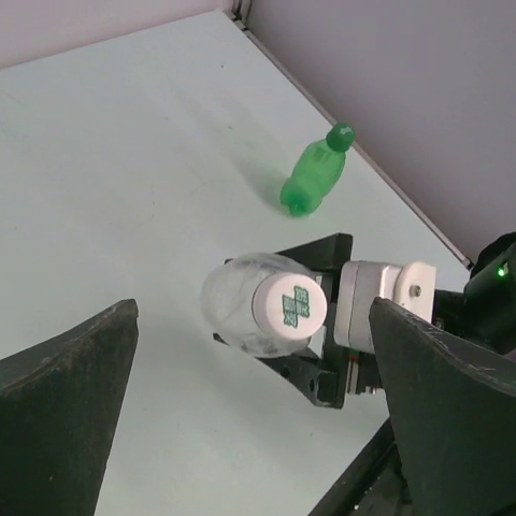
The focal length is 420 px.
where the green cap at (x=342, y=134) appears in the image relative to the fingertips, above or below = above
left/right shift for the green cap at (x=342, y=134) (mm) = right 102
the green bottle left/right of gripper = right
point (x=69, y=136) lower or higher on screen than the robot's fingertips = higher
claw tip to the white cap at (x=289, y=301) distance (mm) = 37
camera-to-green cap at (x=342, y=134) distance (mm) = 495
